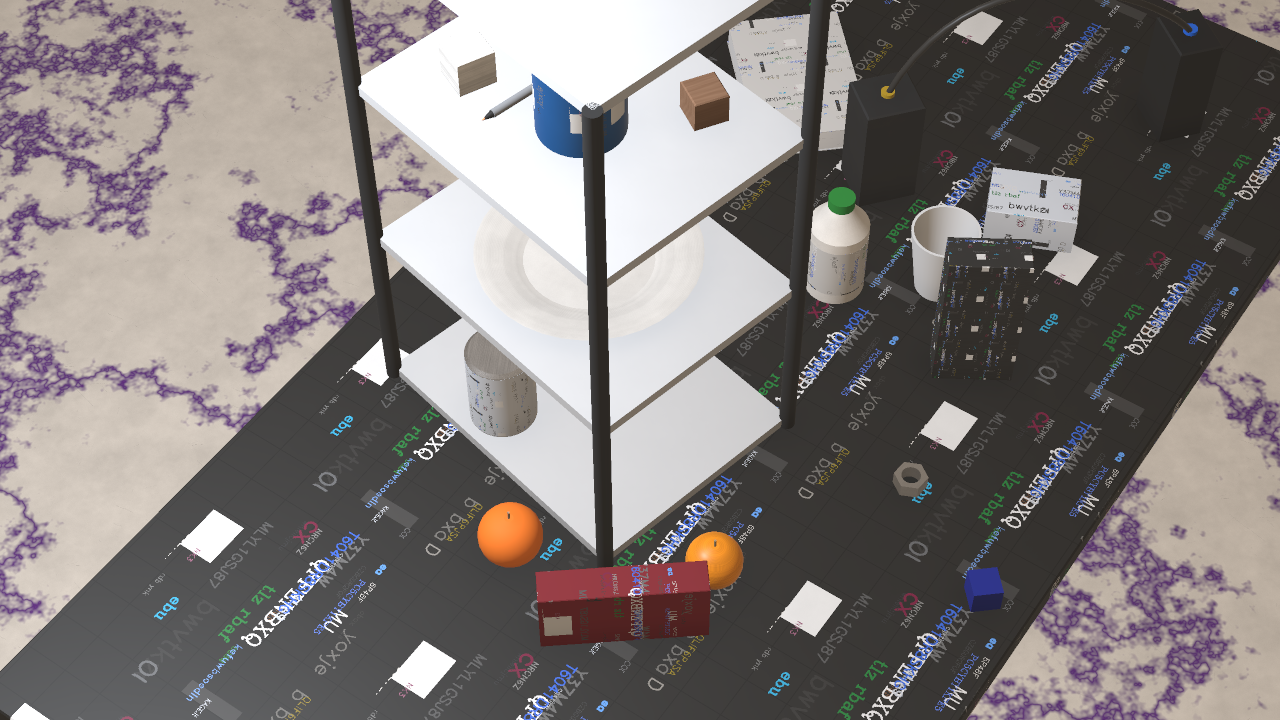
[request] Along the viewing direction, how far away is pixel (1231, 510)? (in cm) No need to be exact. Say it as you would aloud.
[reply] three hundred twenty-seven centimetres
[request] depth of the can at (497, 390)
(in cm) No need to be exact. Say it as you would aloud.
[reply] two hundred thirty-six centimetres
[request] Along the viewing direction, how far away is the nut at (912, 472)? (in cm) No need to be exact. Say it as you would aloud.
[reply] two hundred forty-one centimetres
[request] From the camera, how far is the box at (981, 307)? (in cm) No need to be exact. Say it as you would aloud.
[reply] two hundred thirty-nine centimetres
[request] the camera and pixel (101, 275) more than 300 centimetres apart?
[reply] yes
